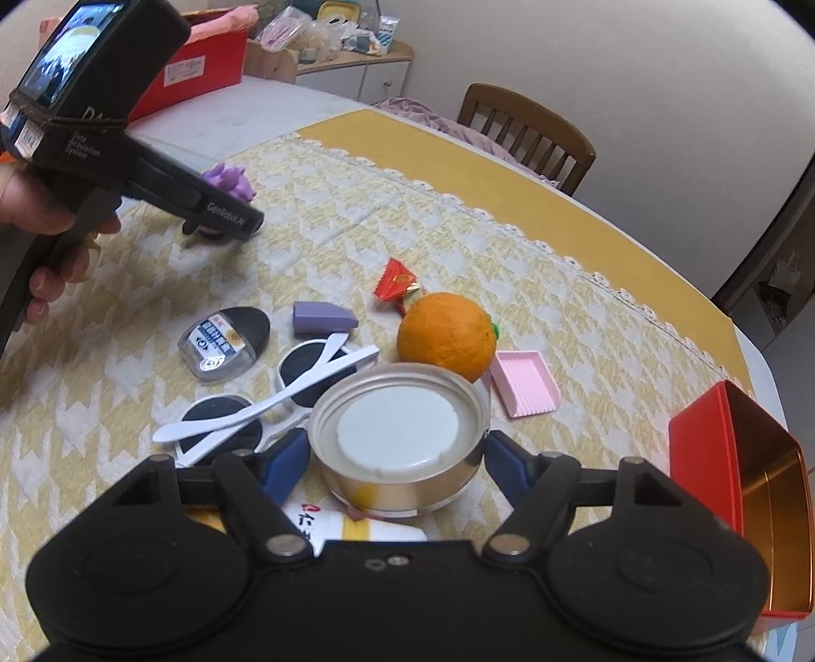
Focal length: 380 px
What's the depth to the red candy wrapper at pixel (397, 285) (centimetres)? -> 23.6 cm
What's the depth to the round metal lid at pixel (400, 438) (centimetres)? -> 13.3 cm
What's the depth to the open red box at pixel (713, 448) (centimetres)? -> 18.9 cm
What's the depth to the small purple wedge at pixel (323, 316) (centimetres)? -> 20.8 cm
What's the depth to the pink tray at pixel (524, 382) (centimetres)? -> 23.5 cm
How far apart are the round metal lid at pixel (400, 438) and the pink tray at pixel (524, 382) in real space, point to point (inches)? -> 5.1 in
